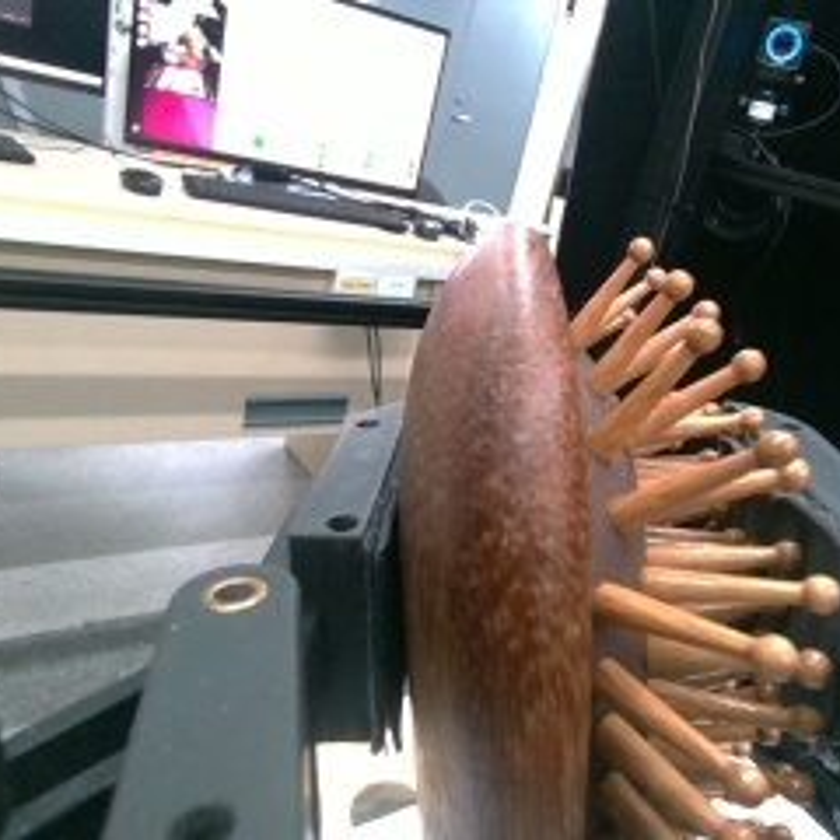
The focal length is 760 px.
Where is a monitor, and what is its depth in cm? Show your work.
Location: (285, 85)
Edges: (131, 54), (430, 110)
Size in the image = √((430 - 131)² + (110 - 54)²) = 304 px
True size ≈ 59.8 cm
Distance = focal length · true size / size in the image = 760 · 59.8 / 304 = 149.5 cm
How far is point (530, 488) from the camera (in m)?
0.07
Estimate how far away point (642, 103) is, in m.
1.25
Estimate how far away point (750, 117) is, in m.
1.29
